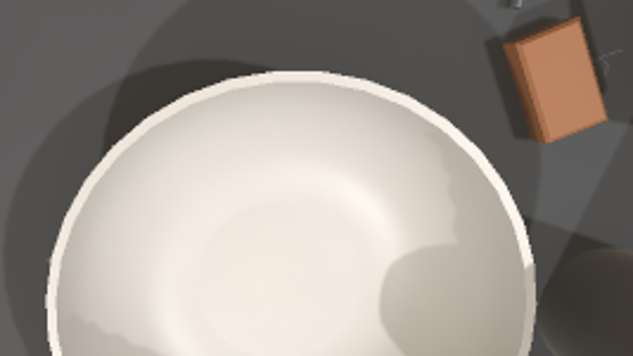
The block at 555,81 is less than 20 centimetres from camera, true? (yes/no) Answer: No
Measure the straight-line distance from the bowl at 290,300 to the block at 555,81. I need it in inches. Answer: 4.6 inches
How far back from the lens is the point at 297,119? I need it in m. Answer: 0.223 metres
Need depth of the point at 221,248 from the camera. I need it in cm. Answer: 24.1 centimetres
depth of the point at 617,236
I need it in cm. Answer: 26.6 centimetres
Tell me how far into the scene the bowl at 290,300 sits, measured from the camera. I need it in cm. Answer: 24.8 centimetres
